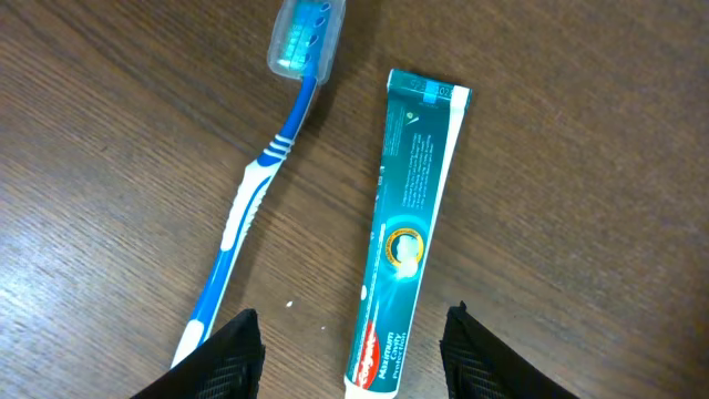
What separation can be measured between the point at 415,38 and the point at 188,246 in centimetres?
13.2

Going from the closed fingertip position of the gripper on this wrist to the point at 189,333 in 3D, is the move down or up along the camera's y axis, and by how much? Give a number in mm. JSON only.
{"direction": "down", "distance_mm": 20}

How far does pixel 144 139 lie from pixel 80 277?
0.066m

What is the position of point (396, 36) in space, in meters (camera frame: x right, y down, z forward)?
(0.017, -0.070, 0.152)

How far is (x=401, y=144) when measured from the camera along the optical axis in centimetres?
14.0

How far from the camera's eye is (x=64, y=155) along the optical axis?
0.152 m

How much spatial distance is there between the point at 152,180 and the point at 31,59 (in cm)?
7.2

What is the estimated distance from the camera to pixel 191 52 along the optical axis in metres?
0.151

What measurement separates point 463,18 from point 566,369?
0.523 feet

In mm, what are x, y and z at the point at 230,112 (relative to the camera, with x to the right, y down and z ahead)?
(-53, -37, 152)

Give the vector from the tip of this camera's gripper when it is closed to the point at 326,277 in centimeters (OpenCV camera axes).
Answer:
(-1.2, 0.0, 6.0)

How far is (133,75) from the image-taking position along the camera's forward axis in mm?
152

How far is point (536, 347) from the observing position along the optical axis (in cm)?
15.7

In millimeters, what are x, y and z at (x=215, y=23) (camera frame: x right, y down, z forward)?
(-59, -75, 151)

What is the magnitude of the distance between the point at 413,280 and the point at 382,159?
49 mm

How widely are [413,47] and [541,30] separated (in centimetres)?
5.5

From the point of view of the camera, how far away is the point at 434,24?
0.152m

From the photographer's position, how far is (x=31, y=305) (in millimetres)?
154

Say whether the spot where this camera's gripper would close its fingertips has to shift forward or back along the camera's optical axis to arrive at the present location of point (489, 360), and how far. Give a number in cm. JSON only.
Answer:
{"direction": "back", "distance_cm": 2.9}

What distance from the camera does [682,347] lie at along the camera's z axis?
0.157 m

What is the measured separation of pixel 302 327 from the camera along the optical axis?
0.155 m

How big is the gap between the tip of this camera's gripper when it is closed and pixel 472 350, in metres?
0.034
